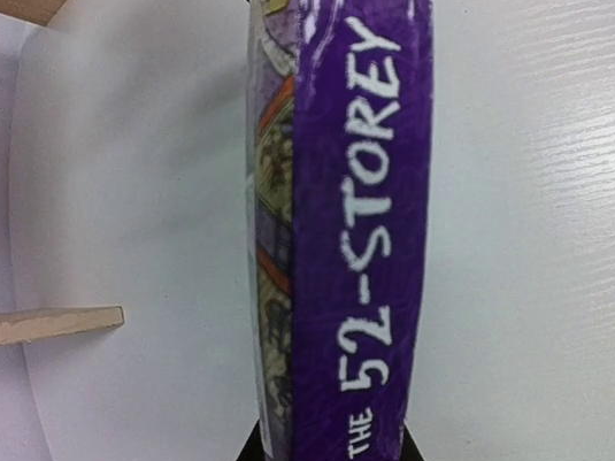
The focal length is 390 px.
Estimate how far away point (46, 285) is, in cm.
33.7
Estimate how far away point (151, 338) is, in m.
0.25
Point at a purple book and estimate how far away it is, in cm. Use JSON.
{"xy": [339, 104], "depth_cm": 4.1}
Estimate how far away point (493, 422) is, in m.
0.15
